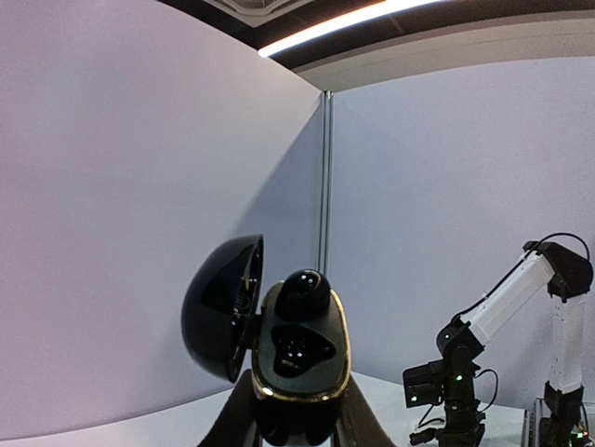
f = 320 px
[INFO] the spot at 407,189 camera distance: 891 mm.
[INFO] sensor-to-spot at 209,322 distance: 78 mm.
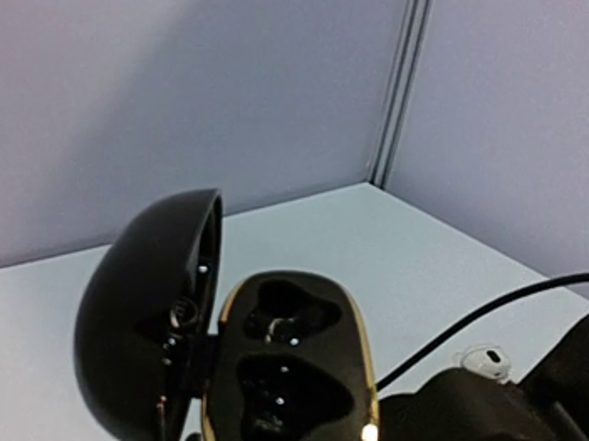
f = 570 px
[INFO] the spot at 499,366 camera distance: 572 mm.
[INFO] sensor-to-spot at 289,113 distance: 812 mm.
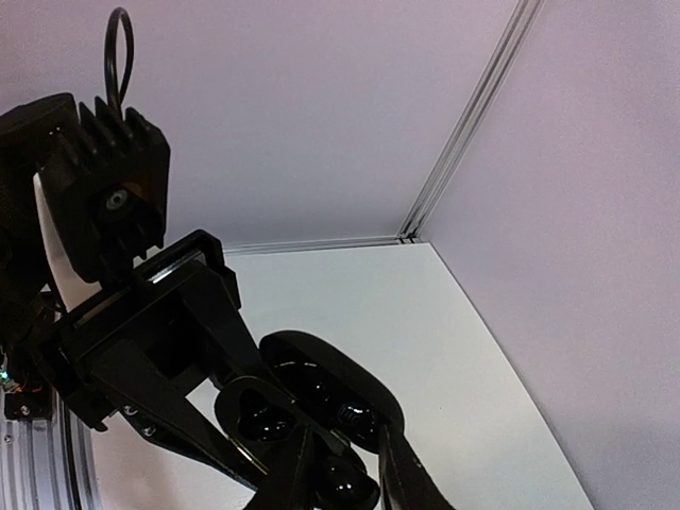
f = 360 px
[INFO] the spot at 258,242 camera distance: 712 mm.
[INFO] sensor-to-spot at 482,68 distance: 604 mm.
